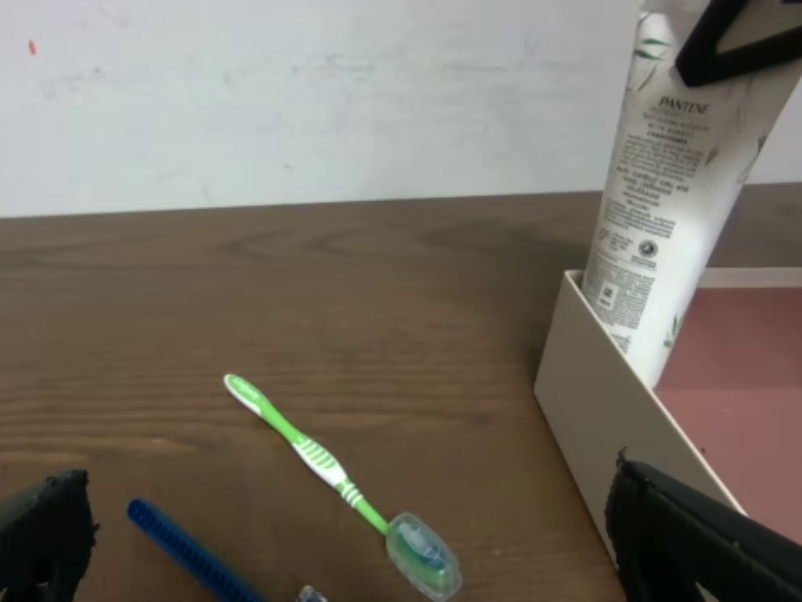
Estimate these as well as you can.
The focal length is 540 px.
Input: Suppose the white tube seen at column 694, row 131 gets nudged to the right in the picture; would it end up more centred?
Output: no
Input: Ranked by vertical place in the image, with rank 1 nearest the top edge, which of the white tube seen at column 694, row 131 or the green toothbrush seen at column 420, row 552 has the higher-numbered rank?
Output: the green toothbrush
Input: Splitting the image down the middle, would the right piece hold less or more of the white tube seen at column 694, row 131 than the left piece?
Output: more
